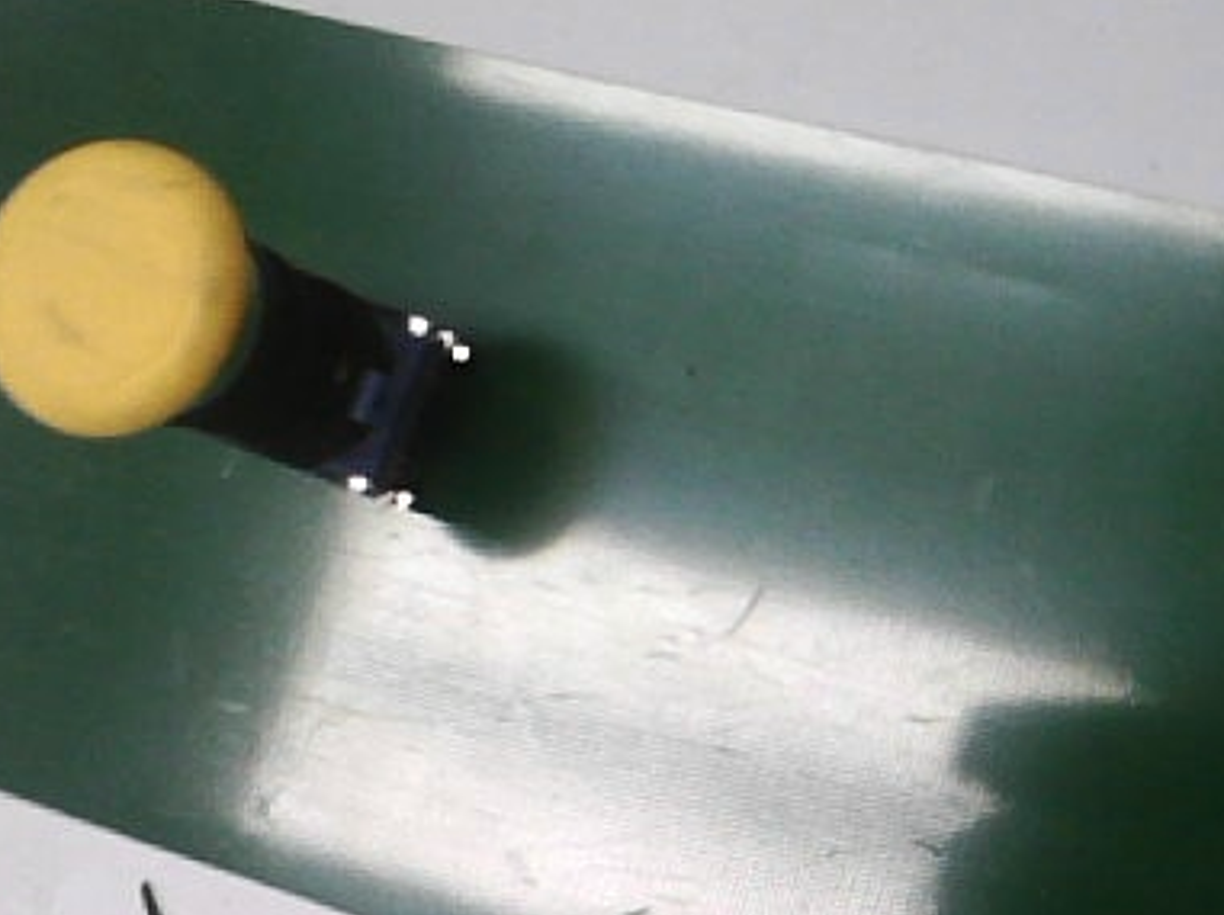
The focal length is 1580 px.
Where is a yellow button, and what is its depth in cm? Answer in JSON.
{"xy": [114, 268], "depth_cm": 20.0}
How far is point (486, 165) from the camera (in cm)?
27.3
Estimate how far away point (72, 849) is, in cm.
36.8
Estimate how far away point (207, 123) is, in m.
0.288
